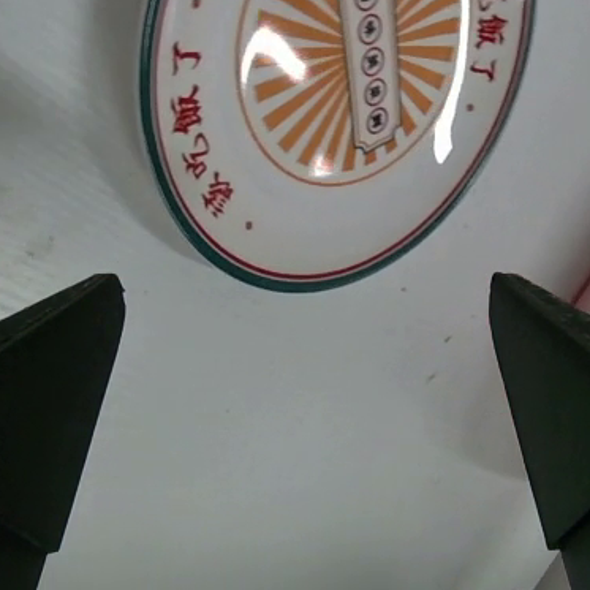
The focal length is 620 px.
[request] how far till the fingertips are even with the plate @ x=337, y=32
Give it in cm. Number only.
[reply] 10.6
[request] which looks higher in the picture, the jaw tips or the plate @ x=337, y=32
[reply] The plate @ x=337, y=32
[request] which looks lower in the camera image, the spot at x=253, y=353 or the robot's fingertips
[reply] The spot at x=253, y=353
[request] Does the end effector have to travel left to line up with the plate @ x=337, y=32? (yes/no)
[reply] No
